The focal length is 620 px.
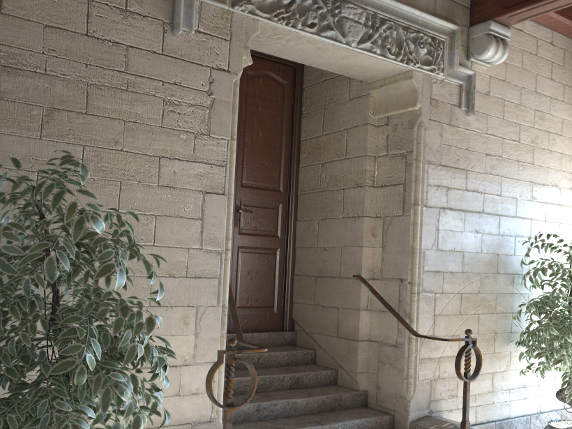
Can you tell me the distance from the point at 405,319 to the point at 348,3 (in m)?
1.88

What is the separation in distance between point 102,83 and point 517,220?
2986 mm

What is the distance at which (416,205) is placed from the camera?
379 cm

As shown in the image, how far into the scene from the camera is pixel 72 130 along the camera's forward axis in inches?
104

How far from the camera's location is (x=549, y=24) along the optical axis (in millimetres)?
4513

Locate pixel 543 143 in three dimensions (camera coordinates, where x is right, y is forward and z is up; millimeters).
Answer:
(1916, 4541, 530)

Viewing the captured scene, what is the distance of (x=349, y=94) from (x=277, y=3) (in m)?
1.18

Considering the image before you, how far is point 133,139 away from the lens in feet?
9.13

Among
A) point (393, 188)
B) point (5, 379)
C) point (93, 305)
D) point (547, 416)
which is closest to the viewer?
point (93, 305)

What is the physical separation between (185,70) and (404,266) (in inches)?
70.6

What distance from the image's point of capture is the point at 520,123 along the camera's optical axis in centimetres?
439

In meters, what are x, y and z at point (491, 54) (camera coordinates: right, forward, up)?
(1.33, 3.99, 1.03)

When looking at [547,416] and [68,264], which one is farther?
[547,416]

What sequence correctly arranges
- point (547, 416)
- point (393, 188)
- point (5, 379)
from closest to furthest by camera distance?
point (5, 379) → point (393, 188) → point (547, 416)

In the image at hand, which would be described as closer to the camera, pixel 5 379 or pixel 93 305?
pixel 93 305

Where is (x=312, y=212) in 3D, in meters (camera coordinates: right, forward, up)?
(0.20, 4.52, 0.01)

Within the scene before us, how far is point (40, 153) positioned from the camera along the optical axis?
2.56 m

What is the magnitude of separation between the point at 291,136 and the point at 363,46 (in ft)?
4.27

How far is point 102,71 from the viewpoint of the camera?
8.93ft

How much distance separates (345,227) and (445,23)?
1.45 metres

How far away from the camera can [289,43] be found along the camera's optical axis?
3.48m

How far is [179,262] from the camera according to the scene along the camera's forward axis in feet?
9.45

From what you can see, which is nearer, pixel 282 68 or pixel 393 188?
pixel 393 188
